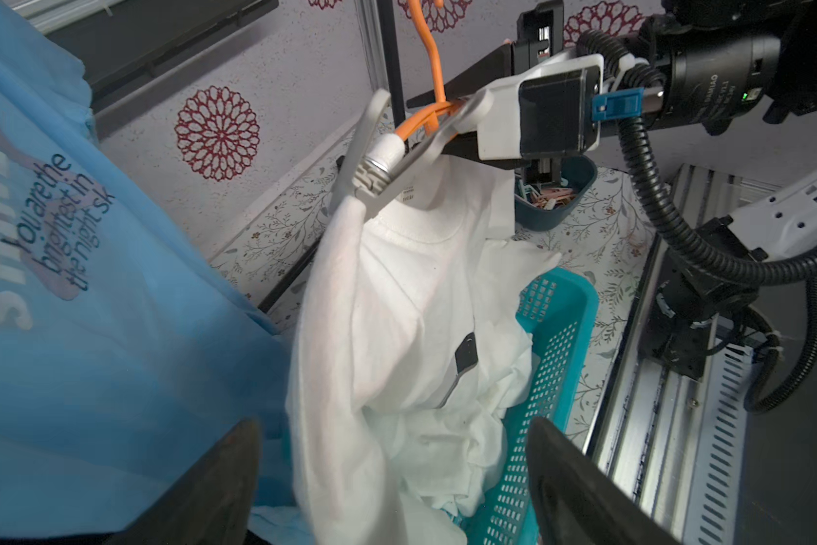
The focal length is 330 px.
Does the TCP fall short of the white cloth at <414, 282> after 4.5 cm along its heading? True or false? true
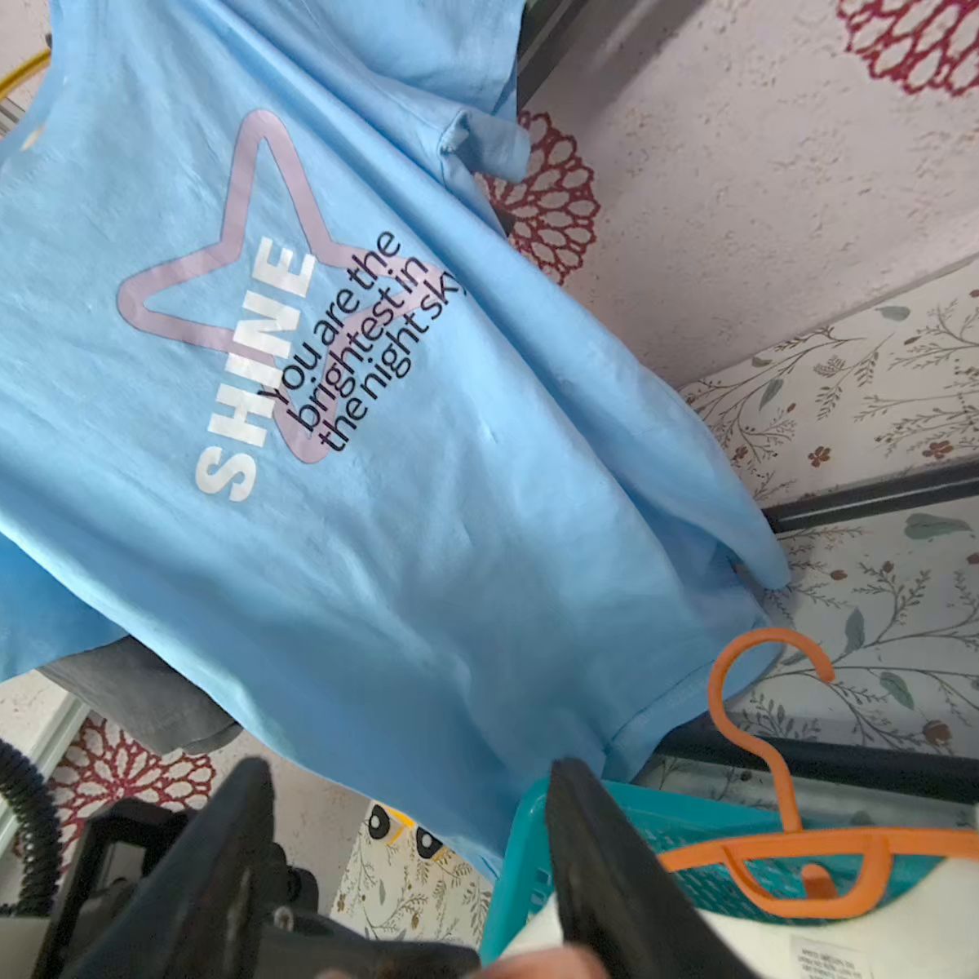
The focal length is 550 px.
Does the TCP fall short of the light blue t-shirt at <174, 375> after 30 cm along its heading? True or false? false
